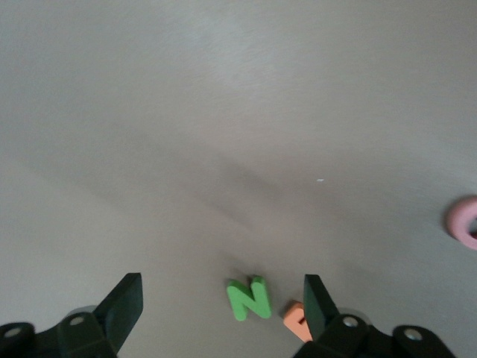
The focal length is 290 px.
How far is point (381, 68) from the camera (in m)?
0.181
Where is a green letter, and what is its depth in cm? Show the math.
Location: (254, 298)
Edge pixels: (230, 302), (269, 296)
Span in the image = sqrt((269 - 230)^2 + (302 - 296)^2) = 39 px
Physical span: about 3.2 cm
Distance from the camera = focal length * physical span / span in the image = 290 * 3.2 / 39 = 23.8 cm
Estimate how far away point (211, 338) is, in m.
0.251
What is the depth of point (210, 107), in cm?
20.9
